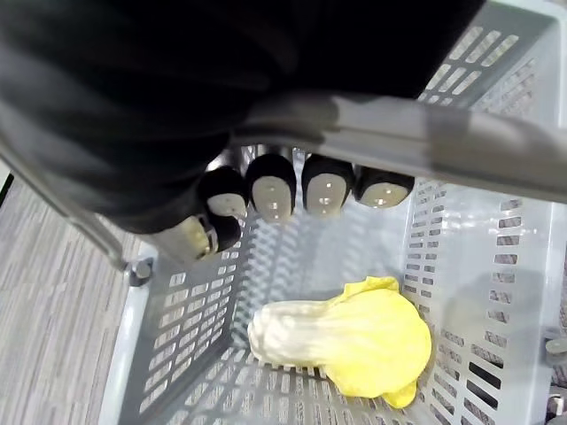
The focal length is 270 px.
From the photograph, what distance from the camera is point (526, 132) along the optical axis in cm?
5.3

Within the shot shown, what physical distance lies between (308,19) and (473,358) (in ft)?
0.784

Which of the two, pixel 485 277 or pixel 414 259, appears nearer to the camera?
pixel 485 277

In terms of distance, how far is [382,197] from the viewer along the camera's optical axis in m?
0.090

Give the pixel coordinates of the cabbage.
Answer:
[345, 342]

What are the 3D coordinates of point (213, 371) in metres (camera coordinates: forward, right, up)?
(0.267, -0.063, -0.148)

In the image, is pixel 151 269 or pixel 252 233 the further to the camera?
pixel 252 233

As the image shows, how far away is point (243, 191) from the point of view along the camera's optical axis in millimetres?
91

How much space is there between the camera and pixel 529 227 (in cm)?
15.8

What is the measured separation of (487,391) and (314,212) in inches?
7.19

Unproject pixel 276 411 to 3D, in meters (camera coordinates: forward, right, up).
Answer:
(0.229, 0.000, -0.162)

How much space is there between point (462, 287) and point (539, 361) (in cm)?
8.0

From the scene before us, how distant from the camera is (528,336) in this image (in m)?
0.147

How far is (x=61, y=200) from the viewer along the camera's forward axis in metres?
0.076

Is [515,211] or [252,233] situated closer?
[515,211]

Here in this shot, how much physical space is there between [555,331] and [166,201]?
0.199 metres

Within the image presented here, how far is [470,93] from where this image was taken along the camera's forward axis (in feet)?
0.749

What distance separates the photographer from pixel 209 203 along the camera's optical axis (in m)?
0.092
